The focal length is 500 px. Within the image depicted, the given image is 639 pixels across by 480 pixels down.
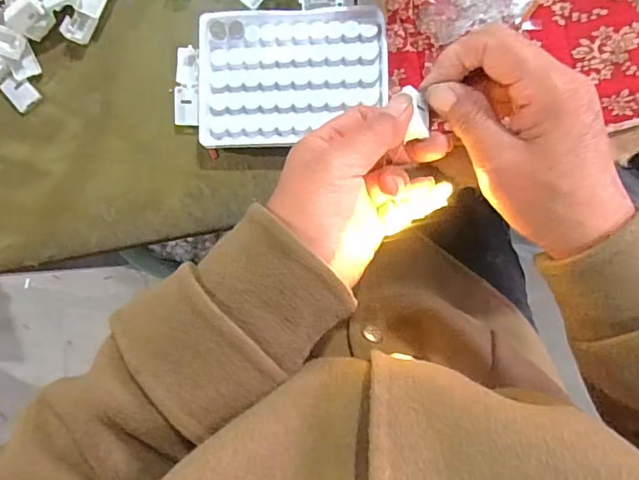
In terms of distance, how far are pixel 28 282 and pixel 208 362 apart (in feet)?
3.349

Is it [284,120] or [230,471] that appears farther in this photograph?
[284,120]

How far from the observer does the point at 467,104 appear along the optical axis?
257 millimetres

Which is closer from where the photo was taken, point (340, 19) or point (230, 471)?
point (230, 471)

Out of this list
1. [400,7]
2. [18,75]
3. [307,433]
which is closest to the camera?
[307,433]

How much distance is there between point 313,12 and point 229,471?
0.956ft

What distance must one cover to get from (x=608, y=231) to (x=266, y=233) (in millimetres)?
162

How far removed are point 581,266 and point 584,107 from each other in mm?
76

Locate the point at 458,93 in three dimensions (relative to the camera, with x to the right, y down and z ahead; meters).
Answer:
(0.072, -0.076, 0.259)

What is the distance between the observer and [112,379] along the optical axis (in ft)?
0.778

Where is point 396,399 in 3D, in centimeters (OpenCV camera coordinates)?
(3.4, 7.1, 22.2)

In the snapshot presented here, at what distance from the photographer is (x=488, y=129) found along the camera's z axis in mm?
250

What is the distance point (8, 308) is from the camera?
1.068 meters

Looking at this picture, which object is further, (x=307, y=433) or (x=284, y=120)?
(x=284, y=120)

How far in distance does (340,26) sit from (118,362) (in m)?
0.255

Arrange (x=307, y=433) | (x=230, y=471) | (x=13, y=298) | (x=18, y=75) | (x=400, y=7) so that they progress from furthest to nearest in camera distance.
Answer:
1. (x=13, y=298)
2. (x=18, y=75)
3. (x=400, y=7)
4. (x=307, y=433)
5. (x=230, y=471)

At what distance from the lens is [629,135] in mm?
318

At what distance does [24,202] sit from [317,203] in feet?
0.813

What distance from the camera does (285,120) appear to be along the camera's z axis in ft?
1.114

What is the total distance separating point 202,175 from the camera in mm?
354

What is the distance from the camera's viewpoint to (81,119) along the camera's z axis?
362 mm

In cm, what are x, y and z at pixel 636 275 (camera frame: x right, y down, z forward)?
(14.7, 1.6, 23.4)

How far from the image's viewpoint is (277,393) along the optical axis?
0.237 m
